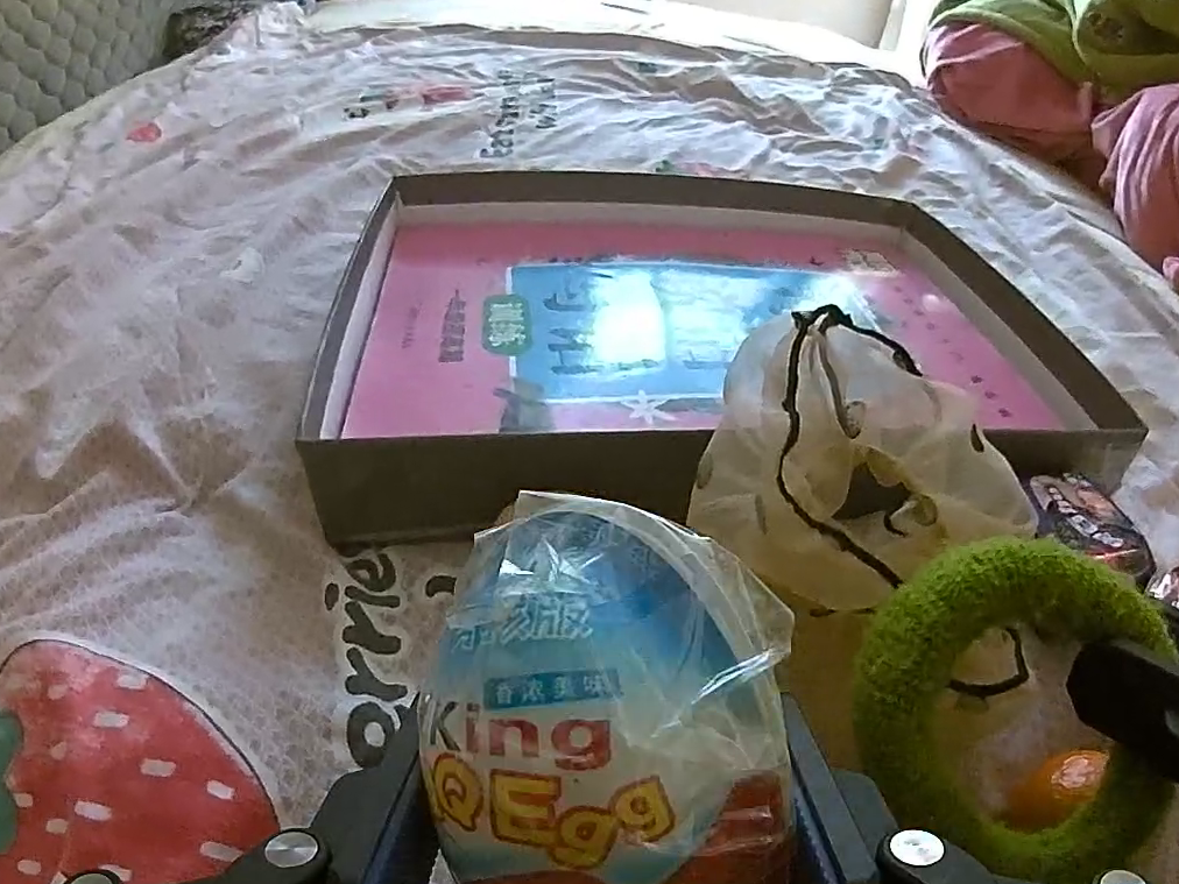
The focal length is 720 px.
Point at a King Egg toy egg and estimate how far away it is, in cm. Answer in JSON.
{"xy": [607, 757], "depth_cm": 7.6}
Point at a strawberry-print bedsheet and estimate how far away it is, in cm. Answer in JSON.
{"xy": [77, 377], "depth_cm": 22.8}
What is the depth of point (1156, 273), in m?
0.536
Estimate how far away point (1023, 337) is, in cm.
29.5
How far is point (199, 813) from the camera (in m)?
0.125
